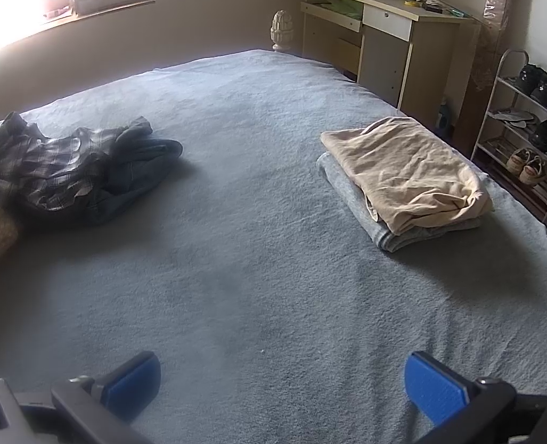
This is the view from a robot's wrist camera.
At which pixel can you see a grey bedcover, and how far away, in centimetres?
(225, 273), 54.3cm
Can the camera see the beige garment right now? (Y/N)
Y
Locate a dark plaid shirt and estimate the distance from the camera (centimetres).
(28, 162), 62.8cm
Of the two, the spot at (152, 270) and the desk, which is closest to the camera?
spot at (152, 270)
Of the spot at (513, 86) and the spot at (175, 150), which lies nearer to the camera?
spot at (175, 150)
